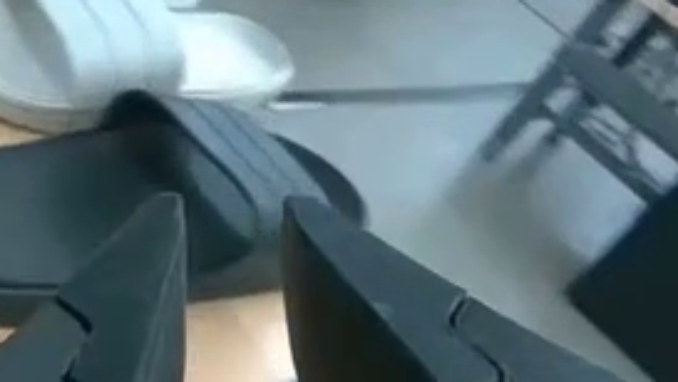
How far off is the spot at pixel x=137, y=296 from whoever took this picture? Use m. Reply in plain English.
The distance between the lens and the spot at pixel x=137, y=296 is 0.08 metres.
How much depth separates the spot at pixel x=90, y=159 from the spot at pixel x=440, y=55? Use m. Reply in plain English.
Along the viewing axis, the spot at pixel x=440, y=55 lies beyond the spot at pixel x=90, y=159 by 3.48 metres.
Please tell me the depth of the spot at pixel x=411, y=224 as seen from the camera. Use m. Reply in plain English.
Measured from the camera, the spot at pixel x=411, y=224 is 2.60 metres away.
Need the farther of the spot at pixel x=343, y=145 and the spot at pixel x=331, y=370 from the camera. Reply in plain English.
Of the pair the spot at pixel x=343, y=145 and the spot at pixel x=331, y=370, the one farther out is the spot at pixel x=343, y=145.
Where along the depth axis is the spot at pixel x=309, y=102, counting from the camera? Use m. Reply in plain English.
The distance between the lens and the spot at pixel x=309, y=102 is 2.85 metres.
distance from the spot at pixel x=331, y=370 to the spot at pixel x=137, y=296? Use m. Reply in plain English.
A straight line from the spot at pixel x=331, y=370 to the spot at pixel x=137, y=296 would be 0.02 metres long.
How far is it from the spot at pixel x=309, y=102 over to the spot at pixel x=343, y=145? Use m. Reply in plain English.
From the spot at pixel x=309, y=102 to the spot at pixel x=343, y=145 it is 0.22 metres.
